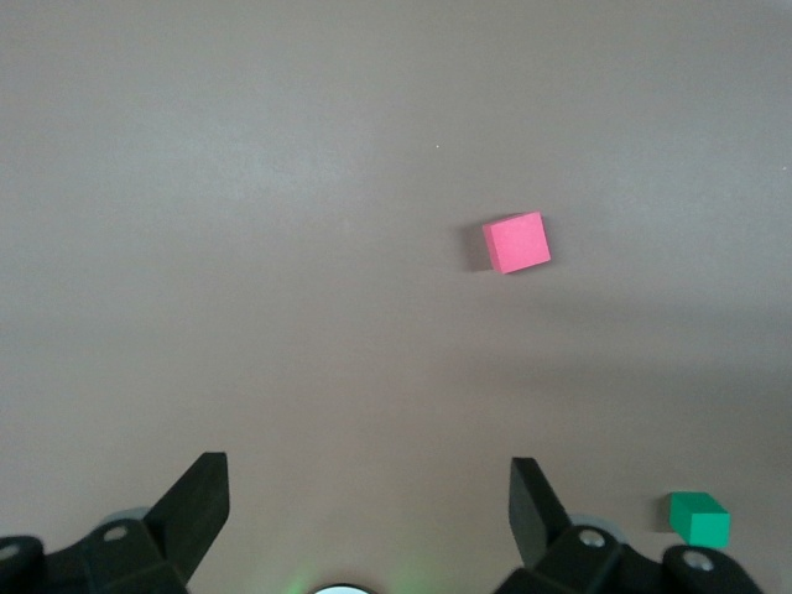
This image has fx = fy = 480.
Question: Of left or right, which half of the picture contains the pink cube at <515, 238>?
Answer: Right.

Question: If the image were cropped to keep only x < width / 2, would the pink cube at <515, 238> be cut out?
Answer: Yes.

